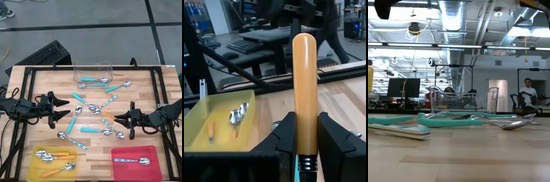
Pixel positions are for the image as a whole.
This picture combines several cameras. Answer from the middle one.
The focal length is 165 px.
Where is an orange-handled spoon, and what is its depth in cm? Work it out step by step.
Location: (304, 91)
Opposite edges: (294, 107), (317, 107)
Size in pixels = 317 - 294 = 23 px
True size ~ 1.4 cm
Depth = focal length * true size / size in pixels = 165 * 1.4 / 23 = 10.0 cm
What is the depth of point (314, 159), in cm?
9.3
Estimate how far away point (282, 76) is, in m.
0.79
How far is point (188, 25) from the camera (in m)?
0.53
